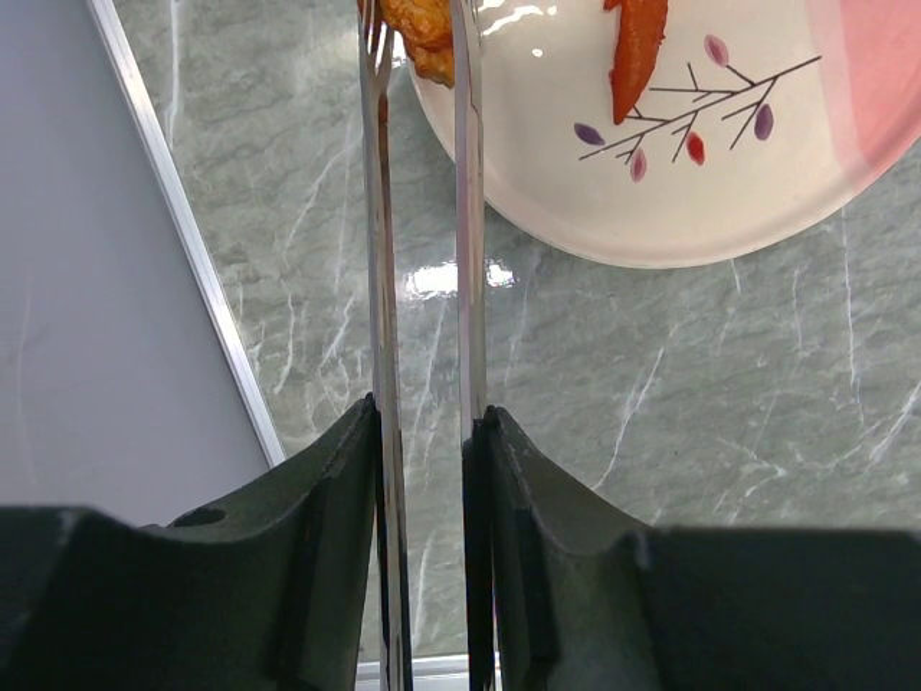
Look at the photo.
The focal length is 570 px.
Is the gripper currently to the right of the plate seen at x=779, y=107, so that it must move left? no
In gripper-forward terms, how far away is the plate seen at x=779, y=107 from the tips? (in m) I'd say 0.129 meters.
